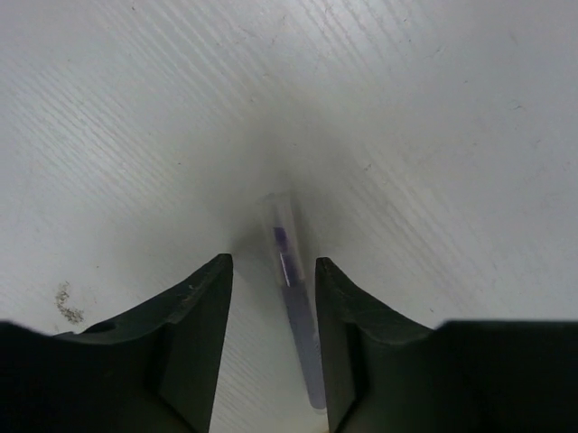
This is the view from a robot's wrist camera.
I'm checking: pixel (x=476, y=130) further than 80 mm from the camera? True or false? true
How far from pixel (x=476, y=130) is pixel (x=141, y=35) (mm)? about 127 mm
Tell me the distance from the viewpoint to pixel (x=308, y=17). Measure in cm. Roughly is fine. about 12 cm
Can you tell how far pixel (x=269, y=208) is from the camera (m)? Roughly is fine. about 0.15 m
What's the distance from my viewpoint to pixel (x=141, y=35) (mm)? about 120 mm
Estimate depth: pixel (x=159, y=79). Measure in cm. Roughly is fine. about 13 cm
